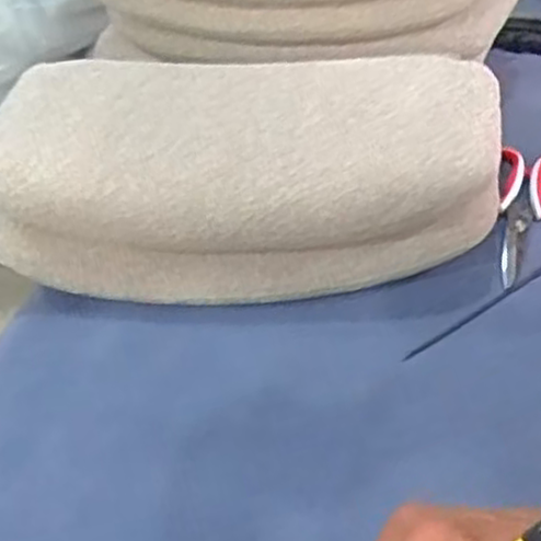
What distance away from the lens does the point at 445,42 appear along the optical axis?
799 mm

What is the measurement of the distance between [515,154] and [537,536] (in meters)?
0.63

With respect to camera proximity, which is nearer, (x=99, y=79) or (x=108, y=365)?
(x=108, y=365)

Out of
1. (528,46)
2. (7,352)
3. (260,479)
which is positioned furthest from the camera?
(528,46)

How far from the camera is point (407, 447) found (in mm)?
589

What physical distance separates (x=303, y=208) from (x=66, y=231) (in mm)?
203

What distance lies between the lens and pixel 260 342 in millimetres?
673

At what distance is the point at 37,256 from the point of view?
2.388ft

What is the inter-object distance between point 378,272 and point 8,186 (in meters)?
0.31

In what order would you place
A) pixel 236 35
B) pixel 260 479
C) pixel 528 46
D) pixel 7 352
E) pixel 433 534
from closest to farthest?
1. pixel 433 534
2. pixel 260 479
3. pixel 7 352
4. pixel 236 35
5. pixel 528 46

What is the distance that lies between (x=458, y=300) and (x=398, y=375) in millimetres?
95

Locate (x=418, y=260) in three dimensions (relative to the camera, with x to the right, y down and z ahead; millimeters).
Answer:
(121, -9, 678)

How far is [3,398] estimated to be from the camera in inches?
25.82

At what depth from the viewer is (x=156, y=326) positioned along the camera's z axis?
0.70m

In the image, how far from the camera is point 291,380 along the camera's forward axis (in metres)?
0.64

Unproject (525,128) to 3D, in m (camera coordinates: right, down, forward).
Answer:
(0.258, -0.144, 0.833)

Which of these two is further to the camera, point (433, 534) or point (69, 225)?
point (69, 225)

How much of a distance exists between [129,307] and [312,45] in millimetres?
319

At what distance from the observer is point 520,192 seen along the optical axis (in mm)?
777

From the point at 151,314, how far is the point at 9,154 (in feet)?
0.60

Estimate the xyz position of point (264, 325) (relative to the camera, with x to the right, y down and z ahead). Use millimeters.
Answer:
(-5, 45, 690)

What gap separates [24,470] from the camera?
0.59 meters
